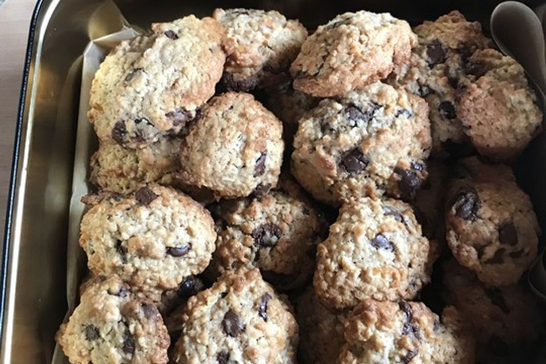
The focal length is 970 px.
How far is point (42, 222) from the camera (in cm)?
42.0
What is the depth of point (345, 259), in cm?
39.0
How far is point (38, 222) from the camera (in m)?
0.417
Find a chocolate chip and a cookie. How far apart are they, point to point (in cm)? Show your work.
Chocolate chip: pixel (466, 203), depth ≈ 40.0 cm
Cookie: pixel (443, 76), depth ≈ 42.3 cm
Gap in the image plane ≈ 5.5 cm
Depth gap = 42.3 - 40.0 = 2.3 cm
Distance = √(gap in the image plane² + depth gap²) = √(5.5² + 2.3²) = 6.0 cm
